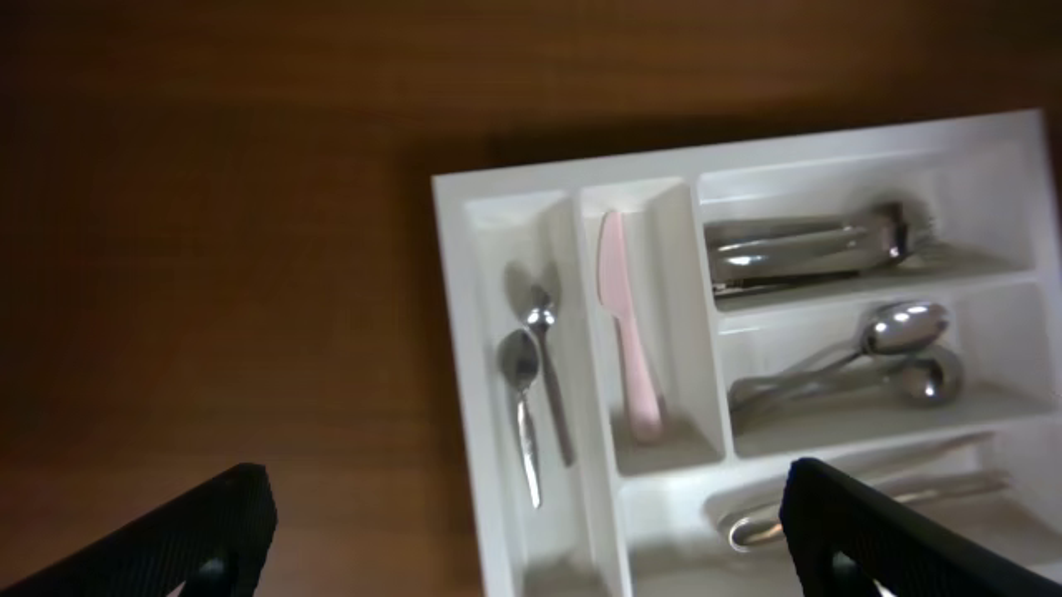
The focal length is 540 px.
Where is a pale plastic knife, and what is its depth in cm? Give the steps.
Pixel: (614, 279)
Endpoints: (604, 224), (647, 442)
Size in pixels = √((647 - 604)² + (442 - 224)²) = 222 px
Real size ≈ 16.7 cm
Depth = focal length · real size / size in pixels = 540 · 16.7 / 222 = 40.6 cm
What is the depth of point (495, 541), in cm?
35.3
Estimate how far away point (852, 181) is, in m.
0.411
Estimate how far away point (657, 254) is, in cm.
41.0
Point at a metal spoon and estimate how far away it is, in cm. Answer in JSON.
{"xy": [905, 325], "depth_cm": 39.8}
